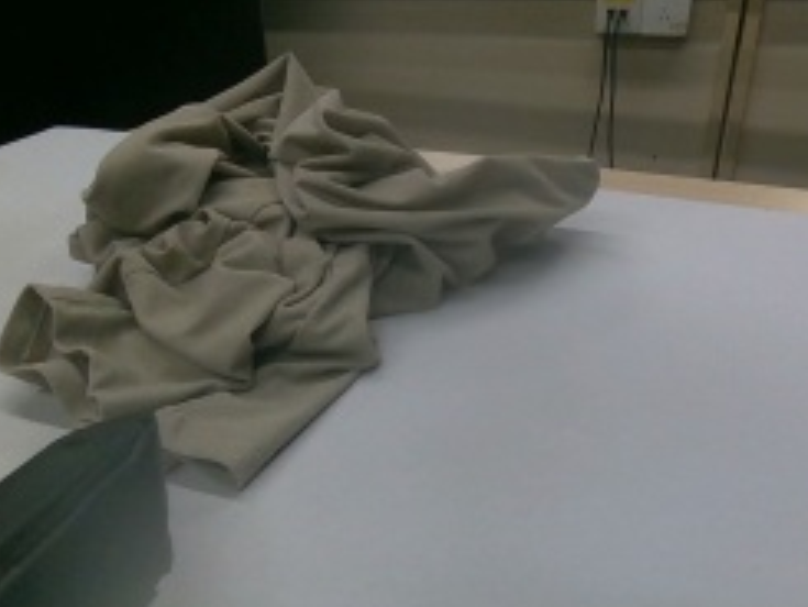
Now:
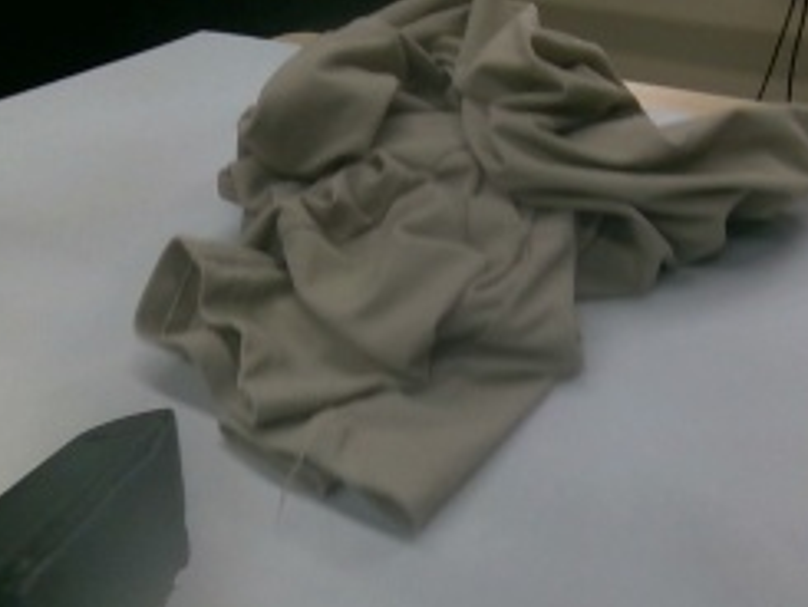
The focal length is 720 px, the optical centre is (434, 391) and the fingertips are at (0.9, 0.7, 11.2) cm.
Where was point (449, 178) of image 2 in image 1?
[266, 226]
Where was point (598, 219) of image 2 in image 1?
[390, 251]
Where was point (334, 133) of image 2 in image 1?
[166, 195]
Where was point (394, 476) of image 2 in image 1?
[220, 449]
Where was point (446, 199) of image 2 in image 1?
[262, 241]
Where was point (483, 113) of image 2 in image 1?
[290, 173]
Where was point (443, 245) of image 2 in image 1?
[258, 274]
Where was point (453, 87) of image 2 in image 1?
[270, 157]
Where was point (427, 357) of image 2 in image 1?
[249, 363]
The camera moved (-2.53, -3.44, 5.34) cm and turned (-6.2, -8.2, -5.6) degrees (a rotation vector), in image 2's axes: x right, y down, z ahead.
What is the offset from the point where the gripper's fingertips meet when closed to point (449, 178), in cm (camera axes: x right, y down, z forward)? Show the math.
Match in image 1: (266, 226)
Lens distortion: small
With the camera's turn undone = (266, 226) rotated by (6.2, 8.2, 5.6) degrees = (389, 135)
Disparity in x = 389 - 449 = -60 px
Pixels from centre = 389 - 434 = -45 px
Depth = (focal length × move right - pixels from centre × move ahead) / disparity = (720 × (-2.53) - (-45) × 5.34) / (-60) = (-1821.6 - (-240.3)) / (-60) = -1581.3 / (-60) = 26.4 cm
Right of the camera = (x - centre x) × depth / focal length = (449 - 434) × 26.4 / 720 = 0.6 cm
Down from the camera = (y - centre y) × depth / focal length = (178 - 391) × 26.4 / 720 = -7.8 cm
From the fingertips = (right, down, depth) - fingertips = (0.6, -7.8, 26.4) - (0.9, 0.7, 11.2) = (-0.3, -8.5, 15.2) cm
Would the fingertips close on that exact spot? no
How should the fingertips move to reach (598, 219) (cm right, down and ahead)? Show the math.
Match in image 1: (390, 251)
Lens distortion: small
With the camera's turn undone = (390, 251) rotated by (6.2, 8.2, 5.6) degrees = (512, 169)
Disparity in x = 512 - 598 = -86 px
Pixels from centre = 512 - 434 = 78 px
Depth = (focal length × move right - pixels from centre × move ahead) / disparity = (720 × (-2.53) - 78 × 5.34) / (-86) = (-1821.6 - 416.52) / (-86) = -2238.12 / (-86) = 26.0 cm
Right of the camera = (x - centre x) × depth / focal length = (598 - 434) × 26.0 / 720 = 5.9 cm
Down from the camera = (y - centre y) × depth / focal length = (219 - 391) × 26.0 / 720 = -6.2 cm
From the fingertips = (right, down, depth) - fingertips = (5.9, -6.2, 26.0) - (0.9, 0.7, 11.2) = (5.0, -6.9, 14.8) cm
Would the fingertips close on that exact spot? no
